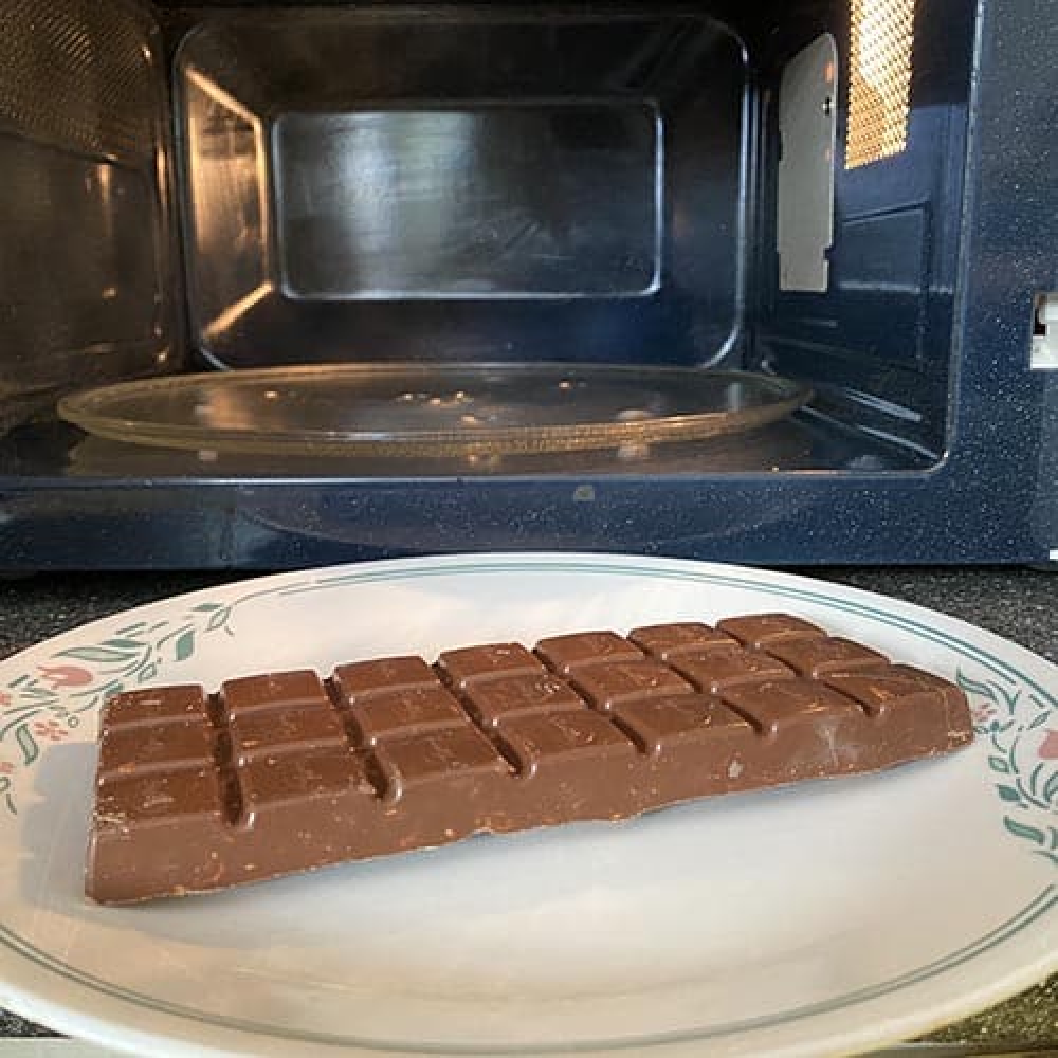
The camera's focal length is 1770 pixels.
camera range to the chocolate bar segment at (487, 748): 38.6 centimetres
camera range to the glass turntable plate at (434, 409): 59.8 centimetres
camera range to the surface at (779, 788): 40.0 centimetres
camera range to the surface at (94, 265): 64.7 centimetres
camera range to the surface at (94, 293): 64.6 centimetres
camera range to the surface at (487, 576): 49.7 centimetres
